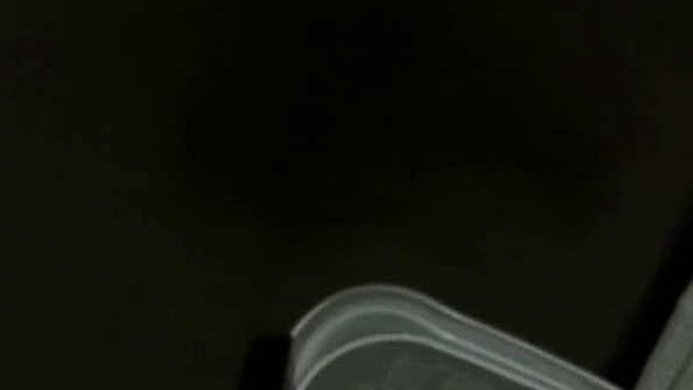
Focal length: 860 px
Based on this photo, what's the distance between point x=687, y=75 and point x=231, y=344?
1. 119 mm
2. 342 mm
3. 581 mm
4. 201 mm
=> 1.
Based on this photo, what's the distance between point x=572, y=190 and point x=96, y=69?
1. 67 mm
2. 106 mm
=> 2.
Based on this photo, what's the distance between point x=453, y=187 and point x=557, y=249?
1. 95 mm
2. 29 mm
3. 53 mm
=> 2.
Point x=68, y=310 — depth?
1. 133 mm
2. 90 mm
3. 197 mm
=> 3.
